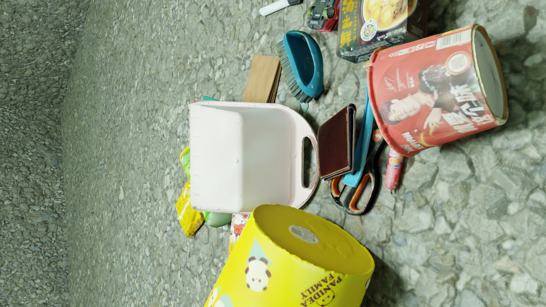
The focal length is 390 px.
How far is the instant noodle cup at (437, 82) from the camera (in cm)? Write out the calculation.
Edge pixels: (370, 105), (502, 70)
Actual size across the view ≈ 15.2 cm
Size in the image = sqrt((502 - 370)^2 + (105 - 70)^2) = 137 px
Depth = focal length * actual size / size in the image = 390 * 15.2 / 137 = 43.3 cm
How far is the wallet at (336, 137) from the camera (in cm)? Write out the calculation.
Edge pixels: (353, 104), (320, 178)
Actual size across the view ≈ 12.3 cm
Size in the image = sqrt((353 - 320)^2 + (178 - 104)^2) = 81 px
Depth = focal length * actual size / size in the image = 390 * 12.3 / 81 = 59.2 cm
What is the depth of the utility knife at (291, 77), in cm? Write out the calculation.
Edge pixels: (276, 44), (308, 109)
Actual size across the view ≈ 13.6 cm
Size in the image = sqrt((308 - 276)^2 + (109 - 44)^2) = 72 px
Depth = focal length * actual size / size in the image = 390 * 13.6 / 72 = 73.7 cm
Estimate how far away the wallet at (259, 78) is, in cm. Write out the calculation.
Edge pixels: (268, 55), (258, 102)
Actual size across the view ≈ 10.0 cm
Size in the image = sqrt((268 - 258)^2 + (102 - 55)^2) = 48 px
Depth = focal length * actual size / size in the image = 390 * 10.0 / 48 = 81.2 cm
